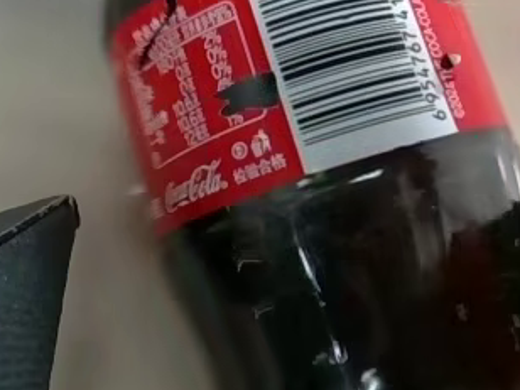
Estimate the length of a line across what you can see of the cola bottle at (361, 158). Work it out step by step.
Real size: about 4.8 cm
Endpoints: (152, 216), (503, 119)
Size in the image = sqrt((503 - 152)^2 + (216 - 119)^2) = 364 px
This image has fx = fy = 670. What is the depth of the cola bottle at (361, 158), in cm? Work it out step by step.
Depth = focal length * real size / size in the image = 670 * 4.8 / 364 = 8.8 cm
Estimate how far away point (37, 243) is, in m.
0.087
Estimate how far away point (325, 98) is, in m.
0.084
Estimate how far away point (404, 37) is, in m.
0.087
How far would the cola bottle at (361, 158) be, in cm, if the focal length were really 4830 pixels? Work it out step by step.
Depth = focal length * real size / size in the image = 4830 * 4.8 / 364 = 63.7 cm
